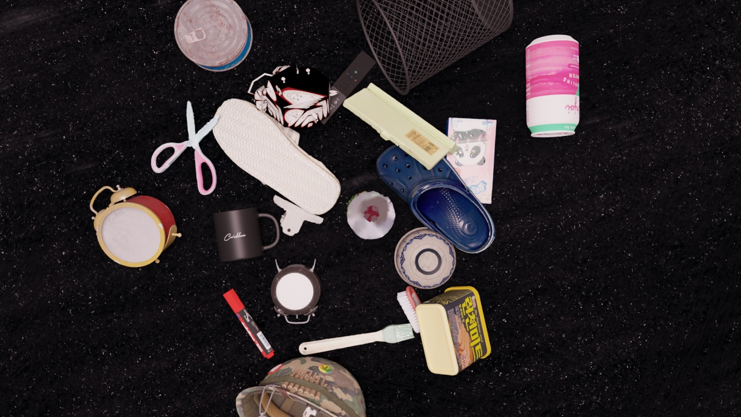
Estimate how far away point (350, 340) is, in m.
0.988
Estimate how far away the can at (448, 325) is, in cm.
93.6
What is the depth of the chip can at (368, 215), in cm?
88.0
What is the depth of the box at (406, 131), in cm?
90.9
